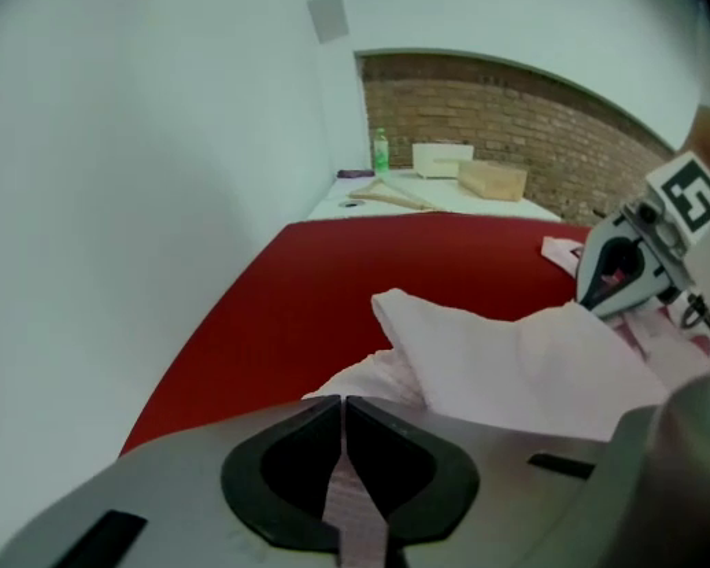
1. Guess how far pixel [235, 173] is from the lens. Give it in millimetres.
It's 250 millimetres away.
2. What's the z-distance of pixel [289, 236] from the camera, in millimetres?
353 millimetres or so.
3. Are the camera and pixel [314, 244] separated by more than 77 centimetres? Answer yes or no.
No.
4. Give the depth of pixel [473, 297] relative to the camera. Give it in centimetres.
19 centimetres or so.
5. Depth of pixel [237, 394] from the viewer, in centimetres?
It's roughly 13 centimetres from the lens.
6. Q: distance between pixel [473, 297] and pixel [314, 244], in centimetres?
I get 23 centimetres.
